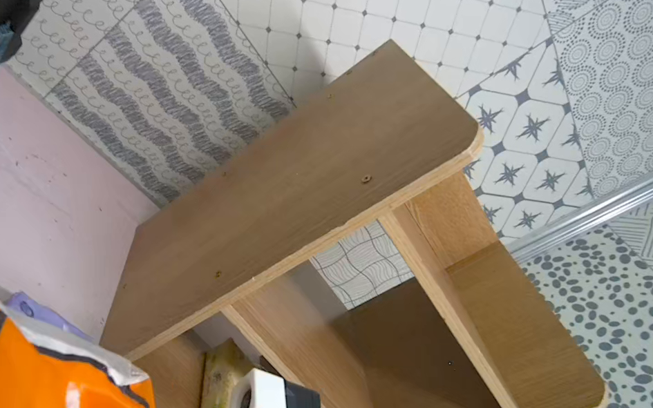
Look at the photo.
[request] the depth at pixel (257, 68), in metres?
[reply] About 0.686 metres
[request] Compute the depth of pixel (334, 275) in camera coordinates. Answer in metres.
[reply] About 1.006 metres
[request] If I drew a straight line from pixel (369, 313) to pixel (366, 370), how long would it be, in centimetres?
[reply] About 9.1 centimetres
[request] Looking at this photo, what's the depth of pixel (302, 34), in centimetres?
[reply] About 67.7 centimetres
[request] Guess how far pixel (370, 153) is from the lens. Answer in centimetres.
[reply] About 42.1 centimetres
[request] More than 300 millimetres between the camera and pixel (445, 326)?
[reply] Yes
